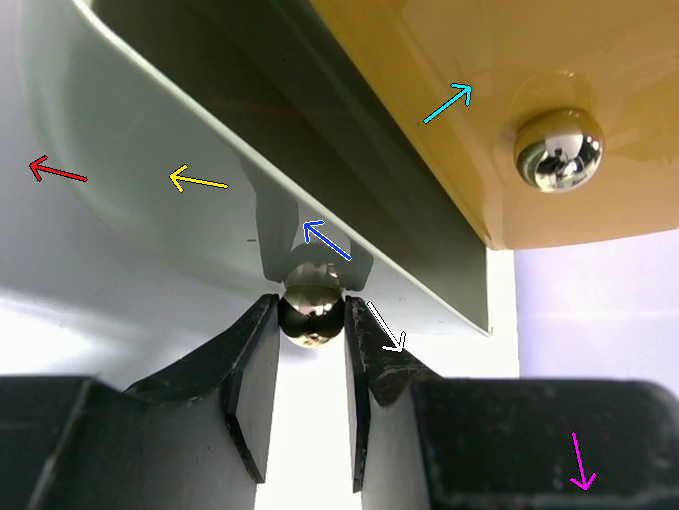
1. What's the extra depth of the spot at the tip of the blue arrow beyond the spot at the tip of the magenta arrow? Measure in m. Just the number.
0.082
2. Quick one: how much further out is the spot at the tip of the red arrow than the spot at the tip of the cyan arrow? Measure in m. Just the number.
0.021
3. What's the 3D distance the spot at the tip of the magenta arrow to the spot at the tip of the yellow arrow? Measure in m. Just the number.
0.093
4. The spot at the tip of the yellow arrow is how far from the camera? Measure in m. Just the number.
0.097
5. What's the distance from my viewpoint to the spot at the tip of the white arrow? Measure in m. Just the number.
0.095
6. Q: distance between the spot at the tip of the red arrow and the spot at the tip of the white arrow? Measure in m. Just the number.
0.124
